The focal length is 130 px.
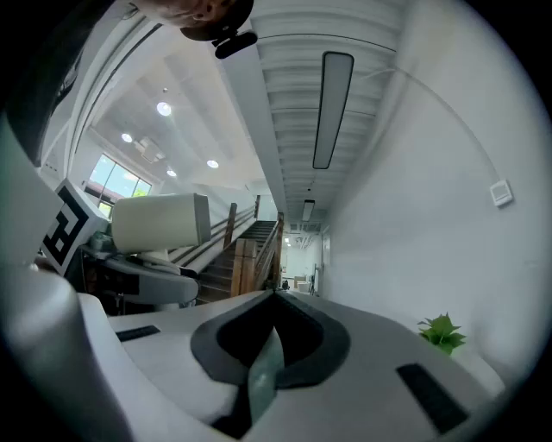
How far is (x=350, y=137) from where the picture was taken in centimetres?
134.2

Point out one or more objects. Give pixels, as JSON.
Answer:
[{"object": "hair dryer", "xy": [159, 222]}]

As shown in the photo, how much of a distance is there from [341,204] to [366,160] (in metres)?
1.219

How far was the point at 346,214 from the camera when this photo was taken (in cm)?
221.9

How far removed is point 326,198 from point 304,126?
1990mm

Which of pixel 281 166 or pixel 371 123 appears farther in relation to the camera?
pixel 281 166

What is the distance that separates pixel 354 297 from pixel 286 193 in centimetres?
246.0

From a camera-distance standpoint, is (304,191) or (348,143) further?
(304,191)

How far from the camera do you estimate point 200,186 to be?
2613 mm

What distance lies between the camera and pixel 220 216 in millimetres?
3310

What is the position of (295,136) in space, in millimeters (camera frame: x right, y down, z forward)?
(255, -1126, 1482)

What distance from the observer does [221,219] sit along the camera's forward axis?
333.1 cm

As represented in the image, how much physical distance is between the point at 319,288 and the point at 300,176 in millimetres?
4027

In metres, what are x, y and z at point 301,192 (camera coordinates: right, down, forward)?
(0.595, -0.704, 2.913)

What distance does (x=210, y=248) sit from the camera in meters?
2.791

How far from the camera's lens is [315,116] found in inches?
45.82

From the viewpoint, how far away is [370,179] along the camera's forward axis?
51.40 inches

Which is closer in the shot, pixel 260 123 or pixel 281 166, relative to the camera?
pixel 260 123
